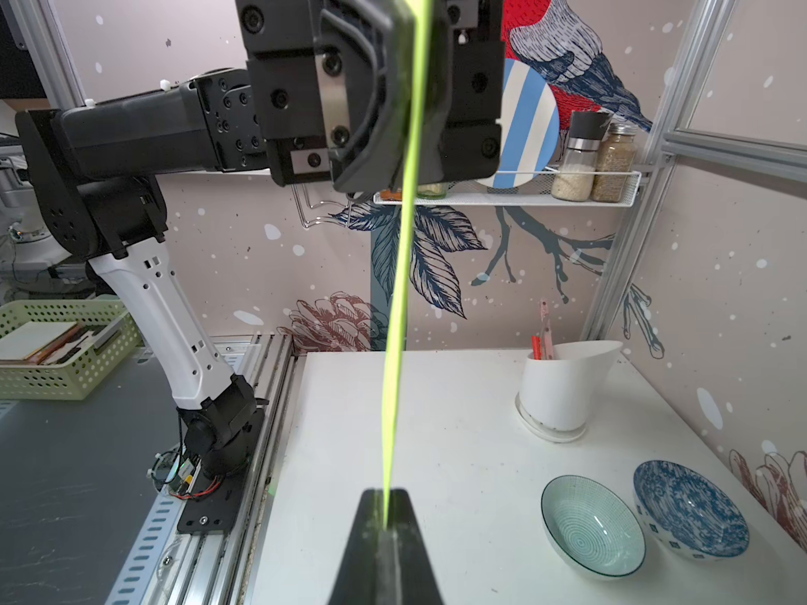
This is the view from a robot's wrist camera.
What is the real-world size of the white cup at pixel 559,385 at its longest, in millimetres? 164 millimetres
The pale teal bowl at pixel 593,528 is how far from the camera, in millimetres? 445 millimetres
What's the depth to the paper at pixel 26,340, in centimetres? 72.7 centimetres
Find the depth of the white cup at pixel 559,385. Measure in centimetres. 53.1 centimetres
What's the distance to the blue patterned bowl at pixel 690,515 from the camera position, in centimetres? 47.3 centimetres
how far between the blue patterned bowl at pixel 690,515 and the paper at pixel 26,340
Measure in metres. 1.204 metres
